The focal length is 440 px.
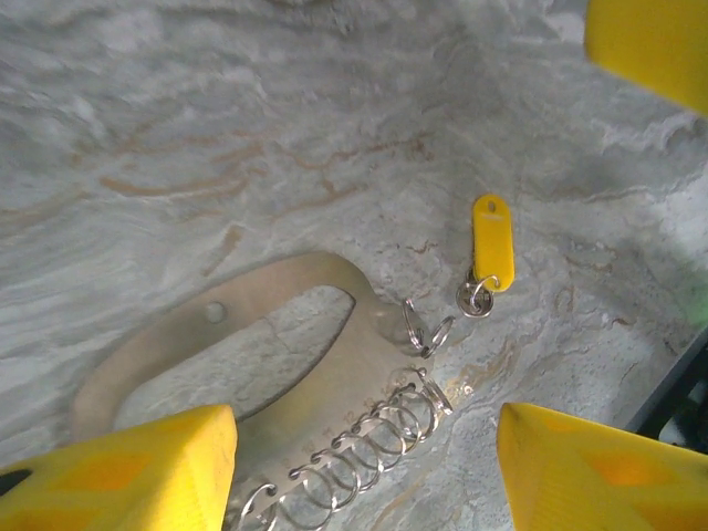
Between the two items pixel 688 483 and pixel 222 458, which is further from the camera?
pixel 222 458

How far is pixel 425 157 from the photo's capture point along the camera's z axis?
209 millimetres

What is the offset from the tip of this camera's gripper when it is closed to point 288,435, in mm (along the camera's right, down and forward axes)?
(-30, 32, 80)

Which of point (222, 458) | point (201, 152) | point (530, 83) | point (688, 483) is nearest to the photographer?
point (688, 483)

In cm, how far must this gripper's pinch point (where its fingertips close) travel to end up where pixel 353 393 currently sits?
9.4

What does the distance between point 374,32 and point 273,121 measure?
0.070m

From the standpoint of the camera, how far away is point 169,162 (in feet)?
0.549

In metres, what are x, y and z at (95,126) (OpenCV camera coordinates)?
(-0.098, -0.052, 0.159)

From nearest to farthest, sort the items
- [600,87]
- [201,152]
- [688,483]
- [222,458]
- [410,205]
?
[688,483]
[222,458]
[201,152]
[410,205]
[600,87]

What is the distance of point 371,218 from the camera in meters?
0.196

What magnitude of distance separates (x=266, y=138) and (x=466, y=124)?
10.2 cm

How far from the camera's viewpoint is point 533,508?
0.076 meters

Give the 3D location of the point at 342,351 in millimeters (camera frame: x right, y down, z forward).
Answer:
(-7, 36, 185)

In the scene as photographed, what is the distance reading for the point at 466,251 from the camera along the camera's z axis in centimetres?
21.2

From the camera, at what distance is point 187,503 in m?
0.070

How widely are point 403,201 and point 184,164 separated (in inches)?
3.76

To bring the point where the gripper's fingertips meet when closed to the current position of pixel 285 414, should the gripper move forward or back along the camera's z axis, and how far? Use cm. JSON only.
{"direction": "forward", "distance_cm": 8.1}

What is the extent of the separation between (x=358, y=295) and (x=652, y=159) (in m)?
0.215

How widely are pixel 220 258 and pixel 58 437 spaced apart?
82 mm

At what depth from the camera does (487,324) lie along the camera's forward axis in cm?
21.3

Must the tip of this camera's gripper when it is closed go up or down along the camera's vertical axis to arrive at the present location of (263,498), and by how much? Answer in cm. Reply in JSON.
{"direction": "down", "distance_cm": 5.5}

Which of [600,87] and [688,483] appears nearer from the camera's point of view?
[688,483]

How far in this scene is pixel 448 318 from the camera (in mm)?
205

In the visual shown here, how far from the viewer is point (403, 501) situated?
0.189 metres

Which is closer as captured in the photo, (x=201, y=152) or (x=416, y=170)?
(x=201, y=152)

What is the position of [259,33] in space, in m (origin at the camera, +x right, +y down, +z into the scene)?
(-0.043, -0.100, 0.185)

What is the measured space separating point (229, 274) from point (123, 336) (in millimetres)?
44
